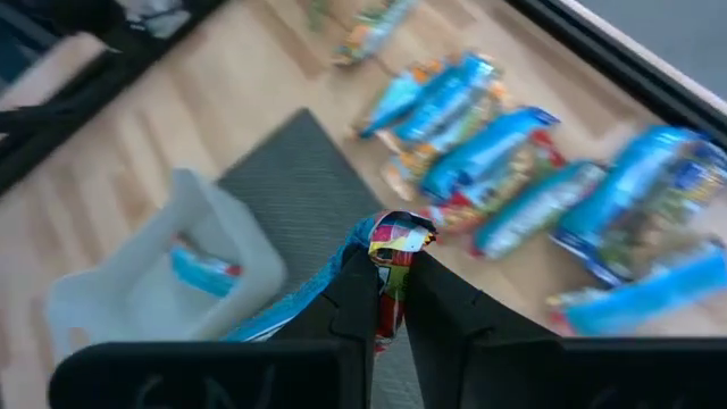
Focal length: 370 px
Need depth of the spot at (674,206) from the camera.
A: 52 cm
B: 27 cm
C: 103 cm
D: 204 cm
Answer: B
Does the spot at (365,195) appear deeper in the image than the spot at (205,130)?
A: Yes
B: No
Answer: B
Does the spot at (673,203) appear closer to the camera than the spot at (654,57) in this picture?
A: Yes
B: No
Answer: A
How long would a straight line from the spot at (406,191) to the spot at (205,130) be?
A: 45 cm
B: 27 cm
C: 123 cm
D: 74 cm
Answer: B
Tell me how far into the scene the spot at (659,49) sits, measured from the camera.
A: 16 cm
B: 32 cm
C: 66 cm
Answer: B
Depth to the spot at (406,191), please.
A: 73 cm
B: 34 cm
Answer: B
